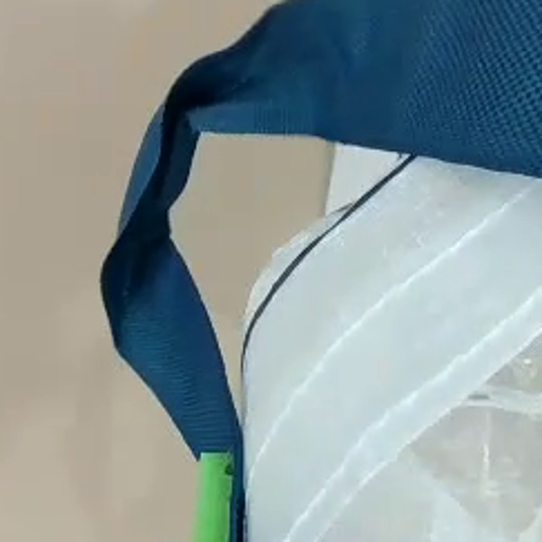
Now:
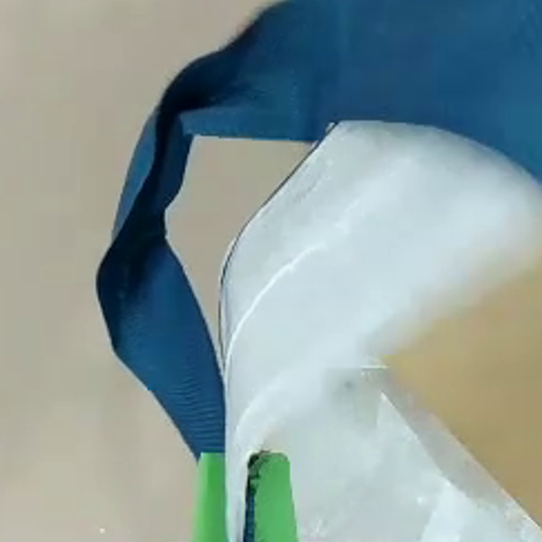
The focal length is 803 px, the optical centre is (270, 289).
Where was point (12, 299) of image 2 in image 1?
[11, 297]
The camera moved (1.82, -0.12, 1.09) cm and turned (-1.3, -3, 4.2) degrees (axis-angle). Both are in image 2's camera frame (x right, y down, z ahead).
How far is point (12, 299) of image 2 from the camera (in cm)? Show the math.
In image 1: (11, 297)
Lens distortion: too large to triangulate
Estimated depth ≈ 36.9 cm
